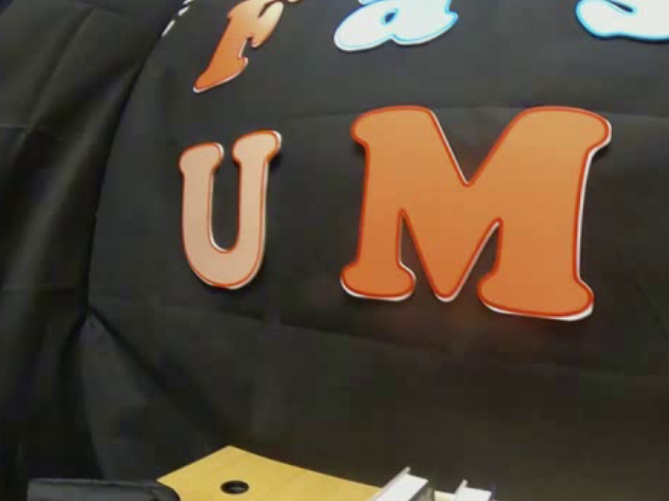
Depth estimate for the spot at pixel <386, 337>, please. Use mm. 675 mm
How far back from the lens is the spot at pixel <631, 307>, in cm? 47.0 cm
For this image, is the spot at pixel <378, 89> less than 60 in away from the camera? yes
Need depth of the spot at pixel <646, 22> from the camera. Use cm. 45.2 cm
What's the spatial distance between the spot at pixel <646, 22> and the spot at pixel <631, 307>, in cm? 45.3 cm
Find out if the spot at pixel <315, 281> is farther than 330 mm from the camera yes
